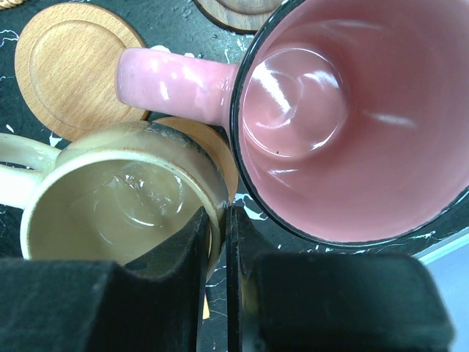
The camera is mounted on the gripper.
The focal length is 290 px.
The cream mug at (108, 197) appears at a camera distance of 17 cm.
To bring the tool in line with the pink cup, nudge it right.
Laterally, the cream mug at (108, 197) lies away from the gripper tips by 7 cm left.
